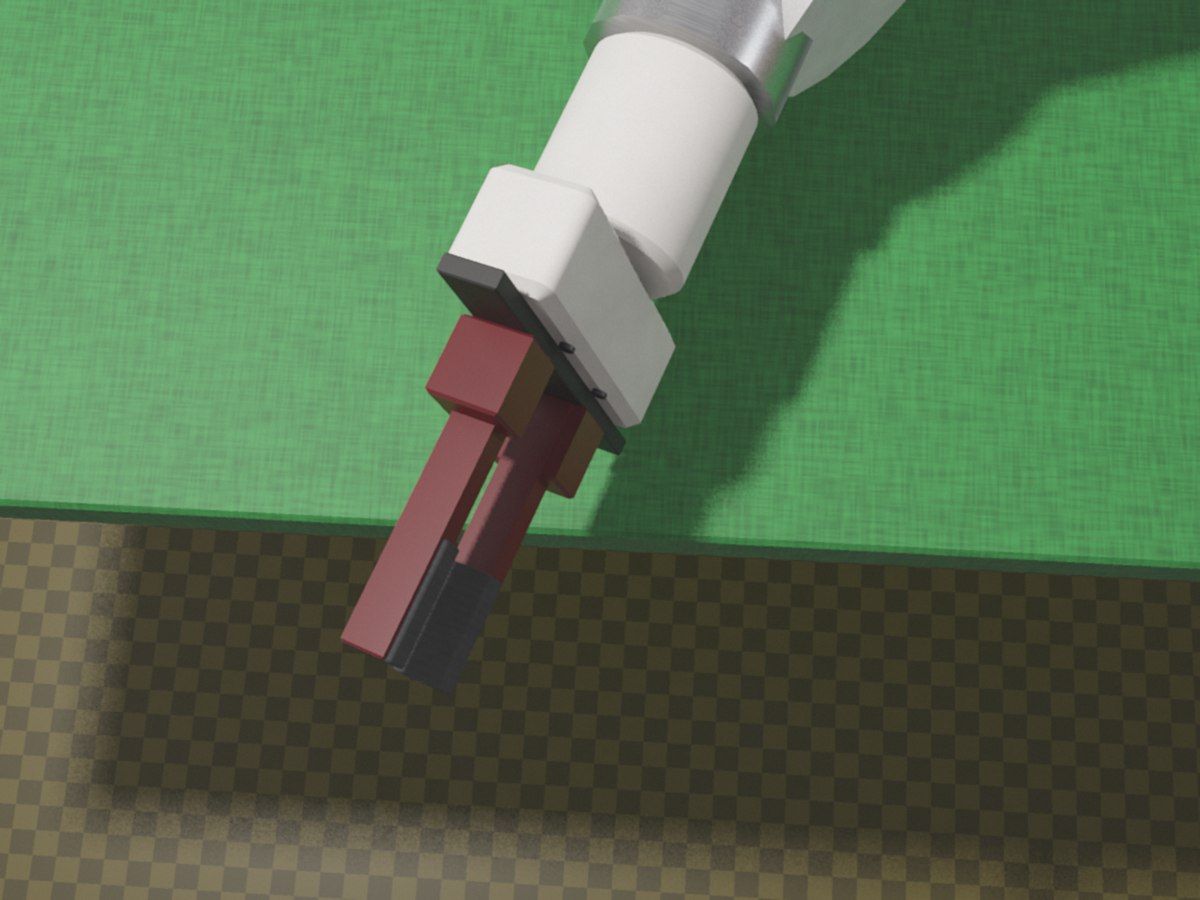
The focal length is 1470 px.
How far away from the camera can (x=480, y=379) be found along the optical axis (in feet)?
1.29

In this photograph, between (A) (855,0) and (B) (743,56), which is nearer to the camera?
(B) (743,56)

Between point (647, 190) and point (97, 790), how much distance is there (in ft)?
3.85

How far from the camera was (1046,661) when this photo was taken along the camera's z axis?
1422mm

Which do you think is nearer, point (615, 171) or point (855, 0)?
point (615, 171)

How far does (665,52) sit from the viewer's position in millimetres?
426

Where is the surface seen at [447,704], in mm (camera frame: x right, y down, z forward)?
(-147, 246, 1420)

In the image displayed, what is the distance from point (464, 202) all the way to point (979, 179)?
190 millimetres

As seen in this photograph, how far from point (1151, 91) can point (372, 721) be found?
1044 millimetres

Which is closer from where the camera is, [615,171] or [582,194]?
[582,194]

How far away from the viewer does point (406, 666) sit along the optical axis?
1.392 feet

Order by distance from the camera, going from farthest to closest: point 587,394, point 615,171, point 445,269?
1. point 587,394
2. point 615,171
3. point 445,269

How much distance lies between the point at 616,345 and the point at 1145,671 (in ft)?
3.75

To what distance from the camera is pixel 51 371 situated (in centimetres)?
52.9

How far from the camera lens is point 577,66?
555 mm

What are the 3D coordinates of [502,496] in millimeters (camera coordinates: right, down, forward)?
(-29, 14, 438)

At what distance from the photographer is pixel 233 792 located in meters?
1.40

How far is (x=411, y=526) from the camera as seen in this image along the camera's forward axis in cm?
39.7

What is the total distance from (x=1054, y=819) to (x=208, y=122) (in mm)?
1119

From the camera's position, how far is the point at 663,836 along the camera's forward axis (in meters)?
1.39

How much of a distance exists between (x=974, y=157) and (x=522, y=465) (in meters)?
0.22

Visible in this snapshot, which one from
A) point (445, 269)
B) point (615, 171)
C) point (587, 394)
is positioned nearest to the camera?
point (445, 269)

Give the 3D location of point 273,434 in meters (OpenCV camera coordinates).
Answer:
(-0.116, -0.006, 0.522)
